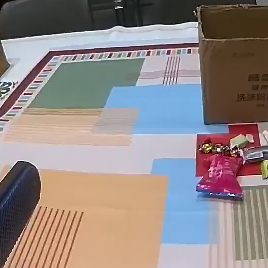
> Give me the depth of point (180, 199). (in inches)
15.1 in
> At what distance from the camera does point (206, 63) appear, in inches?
15.9 in
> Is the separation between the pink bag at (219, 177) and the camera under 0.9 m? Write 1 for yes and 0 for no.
1
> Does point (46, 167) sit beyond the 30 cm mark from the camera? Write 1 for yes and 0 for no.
1
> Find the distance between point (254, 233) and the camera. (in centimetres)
32.3 cm
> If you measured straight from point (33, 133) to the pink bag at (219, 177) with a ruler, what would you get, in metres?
0.341 m
